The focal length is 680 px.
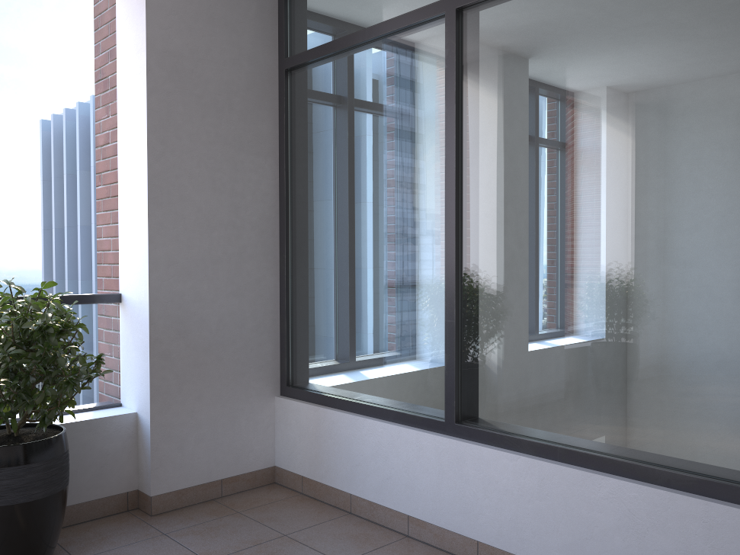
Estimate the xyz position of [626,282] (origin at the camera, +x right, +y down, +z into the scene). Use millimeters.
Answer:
(909, 18, 2390)

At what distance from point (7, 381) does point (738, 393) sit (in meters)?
2.56

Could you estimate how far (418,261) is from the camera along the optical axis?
3.12m

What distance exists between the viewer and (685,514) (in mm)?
2188

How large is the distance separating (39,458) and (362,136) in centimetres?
204

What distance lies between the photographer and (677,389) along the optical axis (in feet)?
7.42

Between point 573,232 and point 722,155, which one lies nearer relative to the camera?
point 722,155

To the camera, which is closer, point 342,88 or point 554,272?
point 554,272

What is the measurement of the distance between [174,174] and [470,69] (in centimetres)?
156

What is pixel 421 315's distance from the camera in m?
3.11

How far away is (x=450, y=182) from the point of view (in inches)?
116

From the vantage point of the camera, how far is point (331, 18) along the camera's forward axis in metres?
3.55

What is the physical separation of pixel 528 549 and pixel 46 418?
200 cm

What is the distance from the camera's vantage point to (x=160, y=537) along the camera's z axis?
310 centimetres

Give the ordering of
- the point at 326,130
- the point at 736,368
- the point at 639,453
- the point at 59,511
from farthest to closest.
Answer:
the point at 326,130
the point at 59,511
the point at 639,453
the point at 736,368

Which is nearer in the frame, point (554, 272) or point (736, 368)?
point (736, 368)

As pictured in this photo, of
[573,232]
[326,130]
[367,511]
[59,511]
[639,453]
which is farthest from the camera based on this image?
[326,130]

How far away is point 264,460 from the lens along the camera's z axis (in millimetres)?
3821

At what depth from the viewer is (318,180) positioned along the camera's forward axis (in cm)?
365

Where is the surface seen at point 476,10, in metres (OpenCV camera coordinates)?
(0.45, -1.13, 2.86)

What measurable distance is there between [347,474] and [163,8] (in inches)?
98.7

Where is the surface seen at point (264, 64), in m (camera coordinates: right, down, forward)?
(-0.59, -1.19, 3.79)

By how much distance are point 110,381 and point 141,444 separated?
0.39 meters
